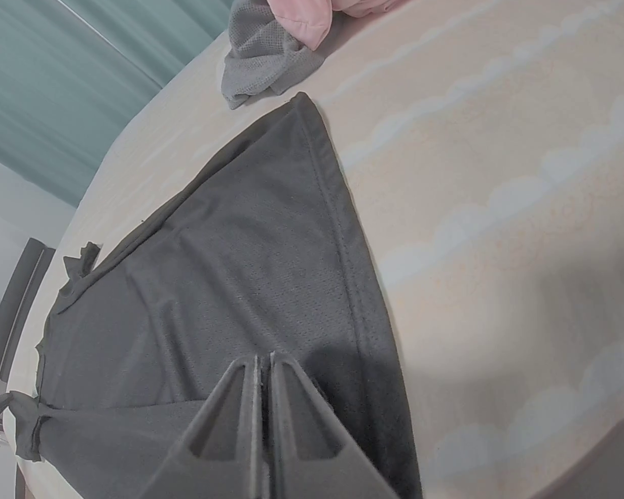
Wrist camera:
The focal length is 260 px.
depth to the spot at x=256, y=338 - 13.1 centimeters
the spot at x=261, y=193 distance to camera - 17.6 centimeters
the spot at x=472, y=333/the spot at x=366, y=123 farther from lens - The spot at x=366, y=123
more remote of the spot at x=93, y=234 and the spot at x=180, y=311 - The spot at x=93, y=234
measured distance the spot at x=256, y=338 to the spot at x=472, y=333 - 9.7 centimeters
